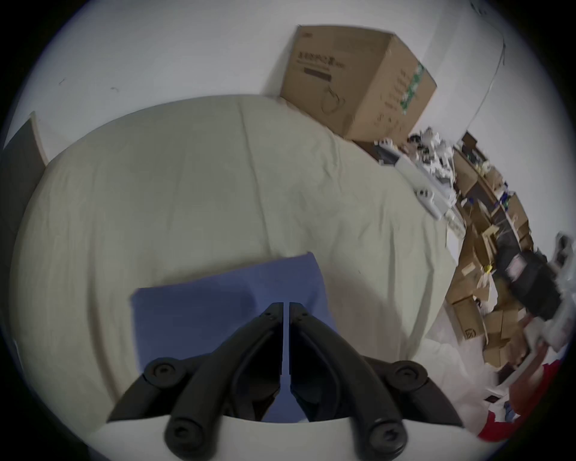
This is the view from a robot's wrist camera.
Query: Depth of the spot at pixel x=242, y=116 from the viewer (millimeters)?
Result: 491 millimeters
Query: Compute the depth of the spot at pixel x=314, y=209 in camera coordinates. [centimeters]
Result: 30.1 centimeters
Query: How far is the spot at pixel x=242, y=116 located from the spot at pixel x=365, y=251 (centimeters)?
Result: 56.6 centimeters
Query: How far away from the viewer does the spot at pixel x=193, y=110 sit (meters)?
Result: 0.475 meters
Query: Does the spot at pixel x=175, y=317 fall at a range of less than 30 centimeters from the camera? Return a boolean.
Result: true
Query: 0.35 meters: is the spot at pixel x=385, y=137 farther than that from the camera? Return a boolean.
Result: true
